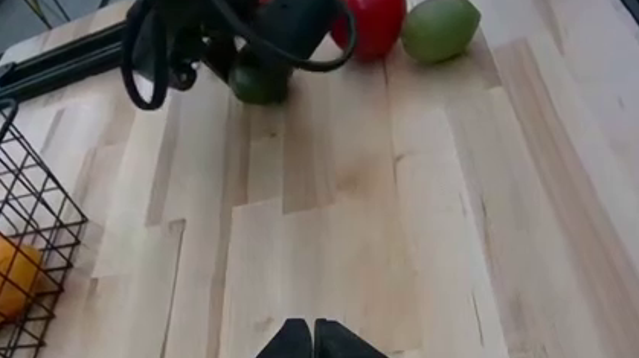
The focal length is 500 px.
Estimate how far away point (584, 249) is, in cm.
28.1
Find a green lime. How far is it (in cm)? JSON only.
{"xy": [439, 26], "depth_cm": 38.2}
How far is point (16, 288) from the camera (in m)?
0.401
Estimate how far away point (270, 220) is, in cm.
38.4
